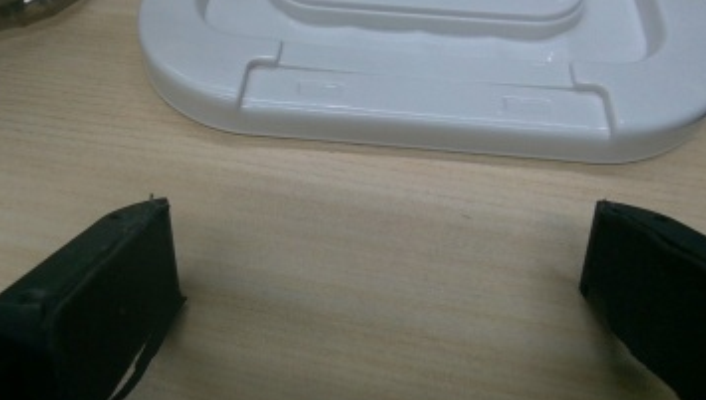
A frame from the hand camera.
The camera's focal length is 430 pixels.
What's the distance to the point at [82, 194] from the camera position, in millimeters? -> 106
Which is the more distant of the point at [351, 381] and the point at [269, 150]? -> point at [269, 150]
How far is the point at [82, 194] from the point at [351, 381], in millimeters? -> 79
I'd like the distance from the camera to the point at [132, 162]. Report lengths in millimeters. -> 110
